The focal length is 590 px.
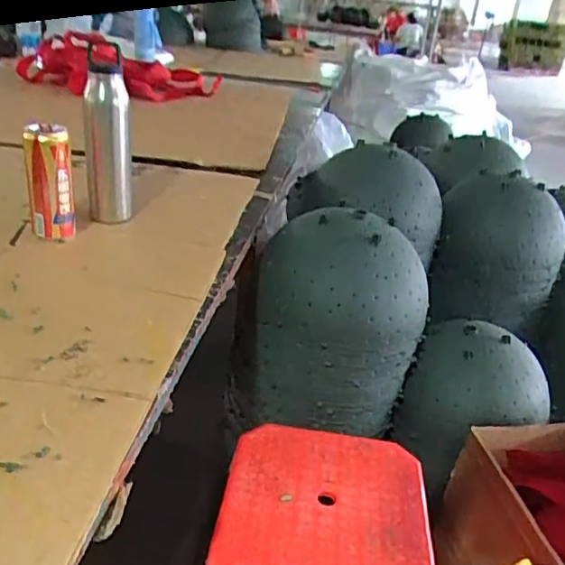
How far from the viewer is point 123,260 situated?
764mm

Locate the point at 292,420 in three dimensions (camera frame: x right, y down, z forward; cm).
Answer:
(1.8, 23.7, 101.4)

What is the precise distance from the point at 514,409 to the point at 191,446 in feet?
2.05

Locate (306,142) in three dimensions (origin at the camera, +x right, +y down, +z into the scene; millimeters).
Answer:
(84, -495, 2081)

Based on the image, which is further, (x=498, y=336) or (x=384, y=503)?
(x=498, y=336)

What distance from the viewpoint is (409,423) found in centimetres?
107.5

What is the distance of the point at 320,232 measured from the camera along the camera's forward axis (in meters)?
0.98

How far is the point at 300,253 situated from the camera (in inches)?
38.12

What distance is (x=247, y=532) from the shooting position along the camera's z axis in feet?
2.36

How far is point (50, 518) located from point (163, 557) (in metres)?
0.82

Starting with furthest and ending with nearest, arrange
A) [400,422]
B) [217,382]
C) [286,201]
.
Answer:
1. [286,201]
2. [217,382]
3. [400,422]

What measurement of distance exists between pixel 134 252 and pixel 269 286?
262 mm

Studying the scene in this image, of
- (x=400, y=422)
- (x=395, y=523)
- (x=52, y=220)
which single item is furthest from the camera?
(x=400, y=422)

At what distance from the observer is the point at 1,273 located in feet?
2.40

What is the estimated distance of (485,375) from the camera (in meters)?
1.06

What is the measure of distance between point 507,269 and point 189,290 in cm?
80.2

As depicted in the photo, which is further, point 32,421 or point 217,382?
point 217,382

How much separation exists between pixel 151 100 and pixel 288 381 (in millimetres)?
1555

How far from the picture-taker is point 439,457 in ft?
3.49

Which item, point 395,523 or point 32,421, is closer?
point 32,421

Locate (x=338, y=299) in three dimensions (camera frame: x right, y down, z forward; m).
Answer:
(0.085, 0.026, 0.907)

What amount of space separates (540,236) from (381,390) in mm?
521

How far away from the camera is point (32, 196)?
823 mm
